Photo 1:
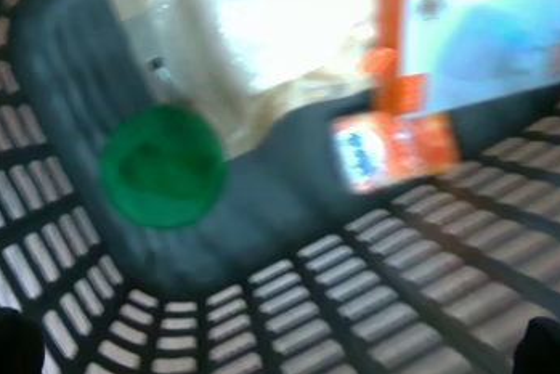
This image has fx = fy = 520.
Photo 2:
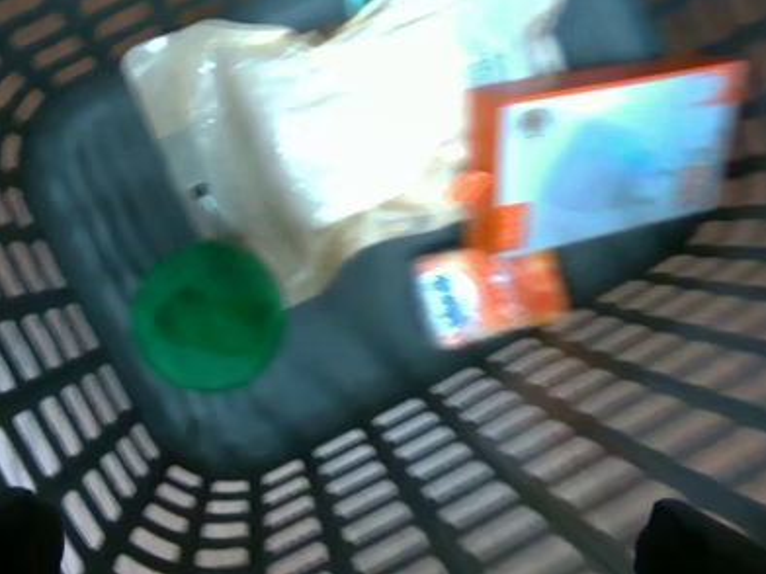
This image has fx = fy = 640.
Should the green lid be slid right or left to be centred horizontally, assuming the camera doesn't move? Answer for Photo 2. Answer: right
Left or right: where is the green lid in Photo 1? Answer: left
